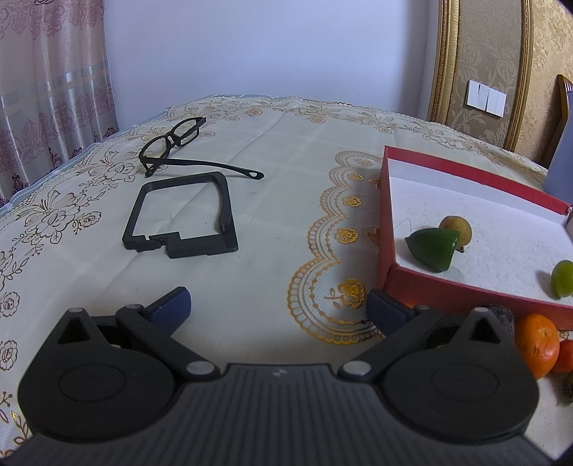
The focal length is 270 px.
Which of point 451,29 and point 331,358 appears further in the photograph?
point 451,29

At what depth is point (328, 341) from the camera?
0.431 feet

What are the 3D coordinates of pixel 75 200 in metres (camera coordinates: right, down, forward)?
(-0.233, -0.029, 0.240)

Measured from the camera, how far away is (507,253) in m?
0.177

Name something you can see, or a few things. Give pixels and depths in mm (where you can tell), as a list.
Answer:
- round green fruit (562, 280)
- yellow-brown fruit (457, 227): 169 mm
- orange (537, 344)
- red-walled box (389, 222): 164 mm
- dark green fruit (433, 247): 154 mm

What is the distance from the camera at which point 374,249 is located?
0.188 m

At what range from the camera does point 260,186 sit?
0.258m

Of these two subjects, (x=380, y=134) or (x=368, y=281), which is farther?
(x=380, y=134)

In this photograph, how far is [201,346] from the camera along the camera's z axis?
0.418 ft

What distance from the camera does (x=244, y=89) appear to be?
825 millimetres

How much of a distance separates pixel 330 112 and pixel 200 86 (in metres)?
0.576

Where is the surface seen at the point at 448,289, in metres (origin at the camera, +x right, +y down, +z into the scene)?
(0.091, 0.034, 0.120)

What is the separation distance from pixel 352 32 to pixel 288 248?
819mm

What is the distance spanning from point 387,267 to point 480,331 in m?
0.071

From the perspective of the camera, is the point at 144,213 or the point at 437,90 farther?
the point at 437,90

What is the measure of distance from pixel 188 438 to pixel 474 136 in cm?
101.5

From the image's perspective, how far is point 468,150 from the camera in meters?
0.397

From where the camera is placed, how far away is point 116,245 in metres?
0.186
